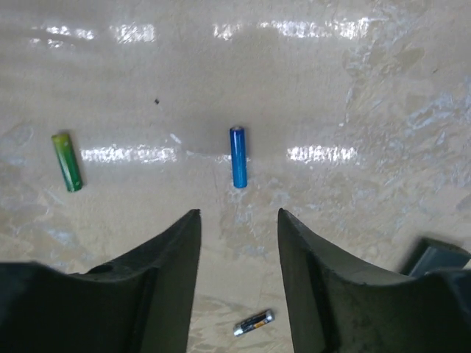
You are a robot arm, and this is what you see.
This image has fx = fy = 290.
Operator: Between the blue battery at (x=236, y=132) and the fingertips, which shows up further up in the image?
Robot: The blue battery at (x=236, y=132).
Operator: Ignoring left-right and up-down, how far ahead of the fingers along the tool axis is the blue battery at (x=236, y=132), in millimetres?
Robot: 66 mm.
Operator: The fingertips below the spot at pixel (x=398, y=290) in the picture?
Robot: No.
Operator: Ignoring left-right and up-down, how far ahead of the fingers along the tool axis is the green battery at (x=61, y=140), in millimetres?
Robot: 68 mm.
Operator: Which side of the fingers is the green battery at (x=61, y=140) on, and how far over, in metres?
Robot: 0.124 m to the left.
